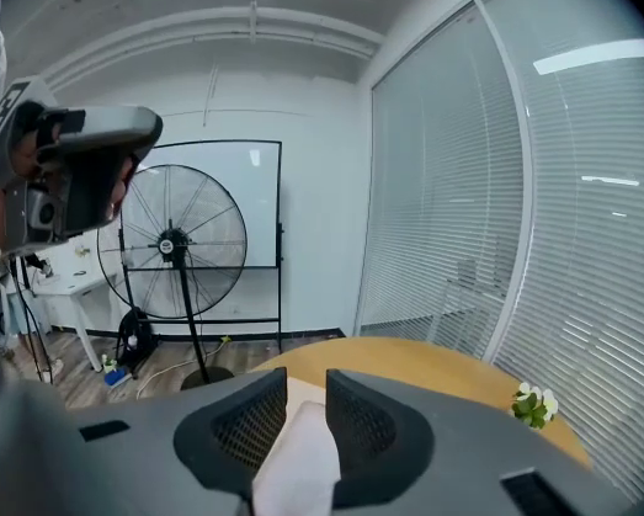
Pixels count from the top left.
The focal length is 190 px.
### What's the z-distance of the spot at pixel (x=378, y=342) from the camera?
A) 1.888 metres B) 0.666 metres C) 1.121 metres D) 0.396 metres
B) 0.666 metres

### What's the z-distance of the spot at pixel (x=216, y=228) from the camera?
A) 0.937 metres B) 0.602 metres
A) 0.937 metres

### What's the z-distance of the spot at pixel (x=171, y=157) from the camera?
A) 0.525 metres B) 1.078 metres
B) 1.078 metres

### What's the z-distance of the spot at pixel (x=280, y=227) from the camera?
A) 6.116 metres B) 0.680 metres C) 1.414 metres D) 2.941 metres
C) 1.414 metres

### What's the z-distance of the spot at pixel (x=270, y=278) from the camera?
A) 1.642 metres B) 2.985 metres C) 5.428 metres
A) 1.642 metres

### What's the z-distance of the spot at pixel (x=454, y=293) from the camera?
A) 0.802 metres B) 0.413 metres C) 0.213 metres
A) 0.802 metres

